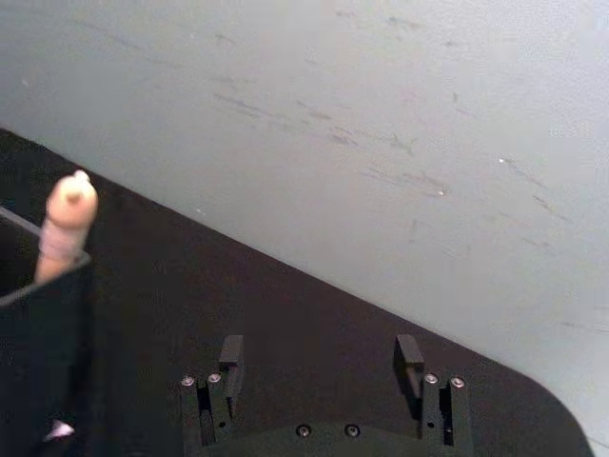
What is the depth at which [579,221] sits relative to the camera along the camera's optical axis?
357 millimetres

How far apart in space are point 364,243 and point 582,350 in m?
0.258

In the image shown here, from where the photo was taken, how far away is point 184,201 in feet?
1.594

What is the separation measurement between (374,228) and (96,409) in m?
0.304

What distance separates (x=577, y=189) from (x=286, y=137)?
291 mm

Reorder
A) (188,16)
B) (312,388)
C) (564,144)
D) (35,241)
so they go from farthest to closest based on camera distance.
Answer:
(188,16) > (564,144) > (312,388) > (35,241)

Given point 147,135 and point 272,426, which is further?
point 147,135

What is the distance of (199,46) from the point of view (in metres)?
0.411

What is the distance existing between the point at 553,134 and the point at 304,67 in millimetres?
246

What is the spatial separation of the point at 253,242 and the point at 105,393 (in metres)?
0.250

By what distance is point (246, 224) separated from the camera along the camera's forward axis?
46.8 centimetres

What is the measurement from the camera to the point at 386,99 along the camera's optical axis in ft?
1.221

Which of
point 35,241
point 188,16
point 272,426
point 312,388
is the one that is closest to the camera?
point 35,241

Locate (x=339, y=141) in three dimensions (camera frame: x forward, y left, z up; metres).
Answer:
(0.400, -0.039, 0.093)

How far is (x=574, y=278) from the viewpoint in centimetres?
37.6

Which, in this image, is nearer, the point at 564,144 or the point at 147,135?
the point at 564,144

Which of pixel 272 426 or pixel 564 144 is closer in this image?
pixel 272 426

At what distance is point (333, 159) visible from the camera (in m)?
0.408

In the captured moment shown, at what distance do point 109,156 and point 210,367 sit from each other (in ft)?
1.116

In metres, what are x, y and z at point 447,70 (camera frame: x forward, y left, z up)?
(0.348, -0.136, 0.147)

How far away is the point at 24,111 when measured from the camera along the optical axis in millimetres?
515

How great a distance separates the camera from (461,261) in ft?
1.324

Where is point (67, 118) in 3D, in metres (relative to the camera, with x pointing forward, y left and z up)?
(0.498, 0.315, 0.148)
